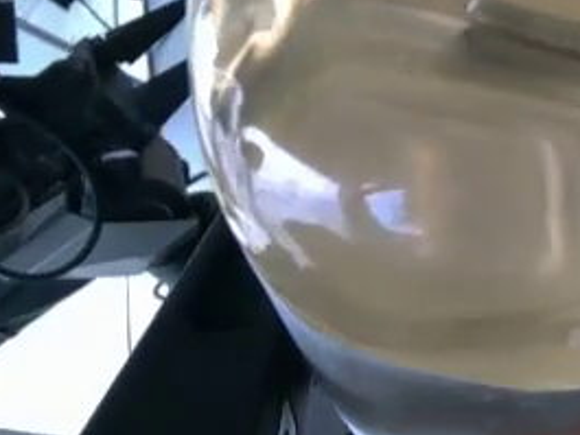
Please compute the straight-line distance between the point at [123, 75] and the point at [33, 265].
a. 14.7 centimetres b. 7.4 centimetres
a. 14.7 centimetres

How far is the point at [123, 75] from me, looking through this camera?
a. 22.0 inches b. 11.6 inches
a. 22.0 inches

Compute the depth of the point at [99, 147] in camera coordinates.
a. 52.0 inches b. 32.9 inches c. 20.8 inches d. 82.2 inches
c. 20.8 inches

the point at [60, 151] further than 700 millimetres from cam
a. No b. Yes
a. No

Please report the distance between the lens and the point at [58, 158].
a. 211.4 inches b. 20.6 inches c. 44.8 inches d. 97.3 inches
b. 20.6 inches

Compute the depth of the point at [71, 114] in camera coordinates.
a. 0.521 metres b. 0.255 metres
a. 0.521 metres

